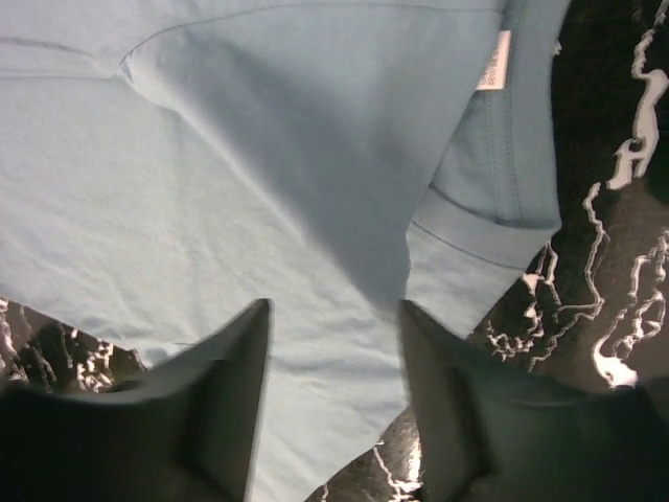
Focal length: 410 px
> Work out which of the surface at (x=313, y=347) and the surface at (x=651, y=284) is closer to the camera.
The surface at (x=651, y=284), it seems.
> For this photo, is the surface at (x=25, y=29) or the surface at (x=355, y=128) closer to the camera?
Pretty sure it's the surface at (x=355, y=128).
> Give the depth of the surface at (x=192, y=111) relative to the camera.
The camera is 25.4cm from the surface at (x=192, y=111).
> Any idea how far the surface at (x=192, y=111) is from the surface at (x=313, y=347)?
Around 17.8cm, point to point.
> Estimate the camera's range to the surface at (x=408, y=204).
I'd estimate 22.9cm.
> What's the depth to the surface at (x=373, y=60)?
Depth: 21.2cm.
